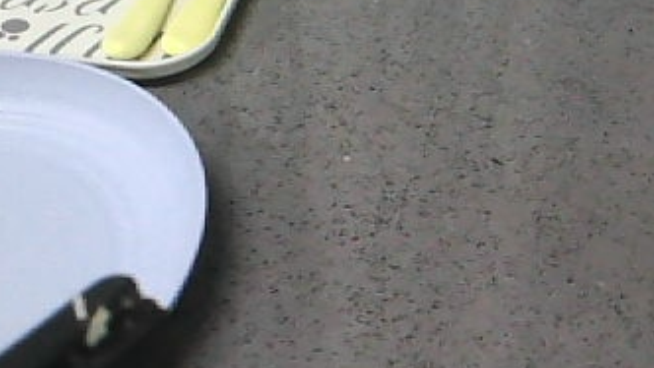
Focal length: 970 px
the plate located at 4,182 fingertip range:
350 millimetres
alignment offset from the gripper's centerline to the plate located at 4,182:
195 millimetres to the left, then 115 millimetres down
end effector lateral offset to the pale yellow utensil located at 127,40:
173 millimetres to the left
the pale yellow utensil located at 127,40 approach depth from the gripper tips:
365 millimetres
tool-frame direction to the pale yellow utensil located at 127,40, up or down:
down
